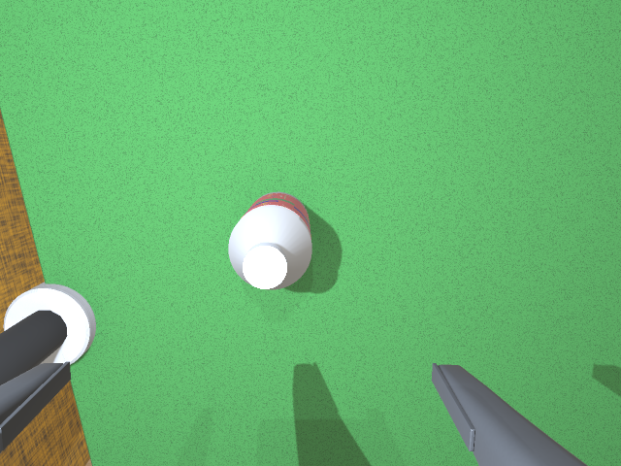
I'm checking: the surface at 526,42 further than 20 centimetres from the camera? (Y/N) Y.
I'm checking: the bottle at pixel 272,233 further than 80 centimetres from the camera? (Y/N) N.
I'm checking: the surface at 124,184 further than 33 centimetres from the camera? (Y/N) Y.
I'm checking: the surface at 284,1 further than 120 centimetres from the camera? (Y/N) N.
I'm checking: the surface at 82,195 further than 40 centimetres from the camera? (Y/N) Y.
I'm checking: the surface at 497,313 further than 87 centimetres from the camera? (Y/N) N.
